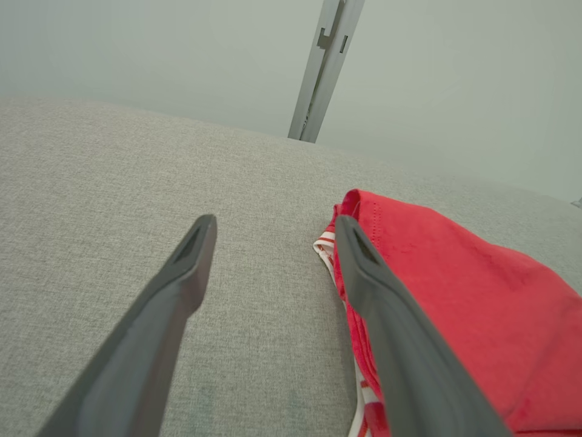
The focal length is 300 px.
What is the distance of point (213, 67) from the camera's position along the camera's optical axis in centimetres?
62.1

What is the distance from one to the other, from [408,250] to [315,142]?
0.59 meters

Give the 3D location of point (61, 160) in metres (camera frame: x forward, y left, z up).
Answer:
(0.255, 0.214, 0.054)

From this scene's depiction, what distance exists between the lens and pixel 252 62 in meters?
0.63

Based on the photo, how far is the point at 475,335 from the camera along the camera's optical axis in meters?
0.19

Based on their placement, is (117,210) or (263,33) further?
(263,33)

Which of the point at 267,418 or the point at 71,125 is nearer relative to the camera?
the point at 267,418

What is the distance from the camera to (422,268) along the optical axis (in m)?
0.21

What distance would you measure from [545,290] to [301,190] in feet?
0.70

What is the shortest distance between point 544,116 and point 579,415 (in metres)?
0.90

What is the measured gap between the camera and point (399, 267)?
207mm

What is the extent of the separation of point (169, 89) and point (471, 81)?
28.04 inches

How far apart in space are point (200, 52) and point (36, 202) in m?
0.52

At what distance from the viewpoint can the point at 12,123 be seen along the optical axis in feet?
0.94

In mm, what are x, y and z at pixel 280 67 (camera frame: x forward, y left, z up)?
(643, 22, 334)

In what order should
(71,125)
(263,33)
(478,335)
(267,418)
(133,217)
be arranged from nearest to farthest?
(267,418), (478,335), (133,217), (71,125), (263,33)

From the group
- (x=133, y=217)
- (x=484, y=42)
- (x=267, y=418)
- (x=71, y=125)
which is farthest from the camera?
(x=484, y=42)

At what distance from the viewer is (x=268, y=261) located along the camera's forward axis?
22.9cm

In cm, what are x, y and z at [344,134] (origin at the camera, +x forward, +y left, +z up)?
(76.6, -13.6, 21.6)

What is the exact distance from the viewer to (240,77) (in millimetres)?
643

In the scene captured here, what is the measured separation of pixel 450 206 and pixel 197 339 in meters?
0.34

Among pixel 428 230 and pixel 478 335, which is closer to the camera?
pixel 478 335

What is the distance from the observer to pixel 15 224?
0.19 m
